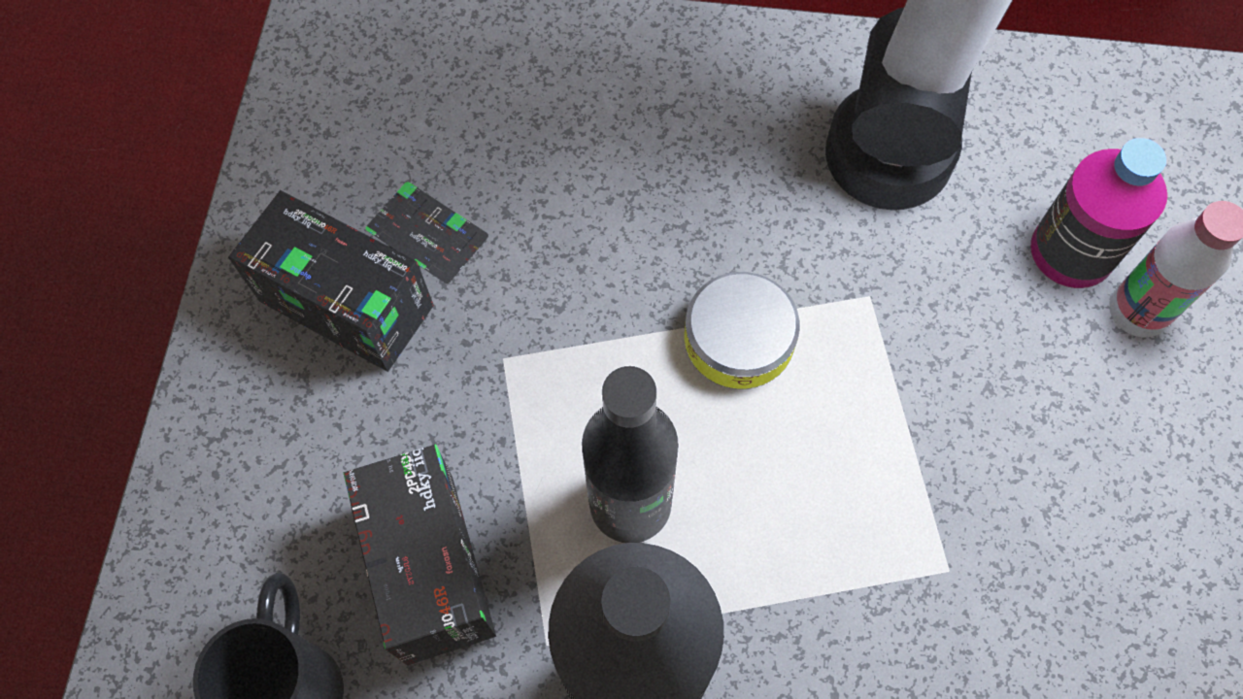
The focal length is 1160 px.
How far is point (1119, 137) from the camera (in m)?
0.95
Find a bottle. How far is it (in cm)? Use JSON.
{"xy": [635, 626], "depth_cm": 50.1}
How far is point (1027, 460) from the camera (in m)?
0.85
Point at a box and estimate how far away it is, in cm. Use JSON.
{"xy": [418, 555], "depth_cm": 74.8}
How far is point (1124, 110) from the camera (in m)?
0.96
